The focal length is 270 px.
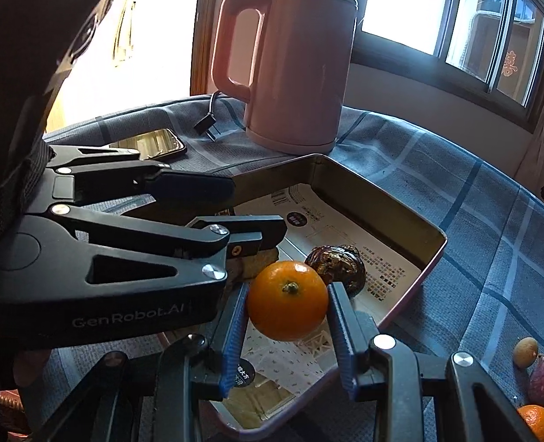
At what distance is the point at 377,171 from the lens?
329mm

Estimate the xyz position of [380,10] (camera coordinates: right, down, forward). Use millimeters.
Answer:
(468, -941, 870)

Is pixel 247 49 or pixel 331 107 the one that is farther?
pixel 247 49

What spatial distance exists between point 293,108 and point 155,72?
216.1cm

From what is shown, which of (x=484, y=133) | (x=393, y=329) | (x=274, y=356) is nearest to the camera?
(x=274, y=356)

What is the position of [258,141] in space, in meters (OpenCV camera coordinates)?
(-0.018, -0.109, 0.362)

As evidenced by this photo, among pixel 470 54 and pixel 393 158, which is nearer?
pixel 393 158

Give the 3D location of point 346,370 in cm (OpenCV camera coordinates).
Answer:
(2.2, 4.6, 7.2)

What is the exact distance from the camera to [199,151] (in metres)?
0.329

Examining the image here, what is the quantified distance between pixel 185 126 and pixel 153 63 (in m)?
2.084

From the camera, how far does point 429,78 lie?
3.341 feet

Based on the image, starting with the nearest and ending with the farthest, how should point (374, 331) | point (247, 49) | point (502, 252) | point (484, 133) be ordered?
1. point (374, 331)
2. point (502, 252)
3. point (247, 49)
4. point (484, 133)

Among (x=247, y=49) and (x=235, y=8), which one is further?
(x=247, y=49)

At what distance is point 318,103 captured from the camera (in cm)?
32.5

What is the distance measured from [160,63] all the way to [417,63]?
6.151 ft

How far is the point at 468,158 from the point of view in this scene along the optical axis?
31.7cm

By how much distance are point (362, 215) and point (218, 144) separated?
0.208 meters

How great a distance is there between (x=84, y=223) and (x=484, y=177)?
42.5 centimetres

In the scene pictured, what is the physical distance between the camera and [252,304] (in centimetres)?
10.5

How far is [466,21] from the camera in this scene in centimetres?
89.1

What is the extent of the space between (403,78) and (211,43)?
844mm

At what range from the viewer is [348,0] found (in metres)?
0.240

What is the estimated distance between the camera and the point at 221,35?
28.5 centimetres
